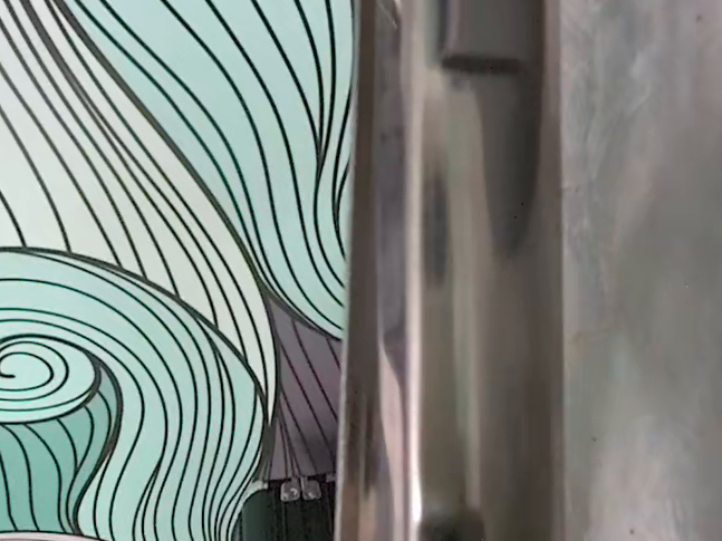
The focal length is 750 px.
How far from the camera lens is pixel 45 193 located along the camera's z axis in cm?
35.6

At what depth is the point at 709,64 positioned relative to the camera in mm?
111

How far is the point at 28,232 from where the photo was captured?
0.370 meters

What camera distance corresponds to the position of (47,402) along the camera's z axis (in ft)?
1.503

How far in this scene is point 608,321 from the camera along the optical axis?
0.144 meters

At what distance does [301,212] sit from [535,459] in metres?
0.292

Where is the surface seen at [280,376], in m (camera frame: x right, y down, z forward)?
(-0.043, 0.057, 0.462)

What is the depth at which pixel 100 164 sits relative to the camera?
1.133ft

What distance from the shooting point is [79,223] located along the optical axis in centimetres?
36.8

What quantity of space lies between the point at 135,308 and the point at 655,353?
32.7 centimetres

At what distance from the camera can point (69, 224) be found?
0.369 metres

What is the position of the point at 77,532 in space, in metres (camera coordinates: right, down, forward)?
(-0.190, 0.167, 0.569)

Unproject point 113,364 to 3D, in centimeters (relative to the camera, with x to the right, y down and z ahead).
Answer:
(-13.0, 4.6, 43.9)

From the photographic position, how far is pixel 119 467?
1.690 feet
